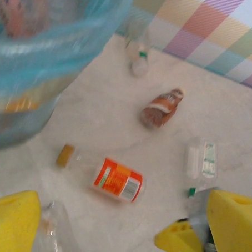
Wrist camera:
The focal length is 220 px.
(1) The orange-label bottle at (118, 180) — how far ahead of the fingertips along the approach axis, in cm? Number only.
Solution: 21.6
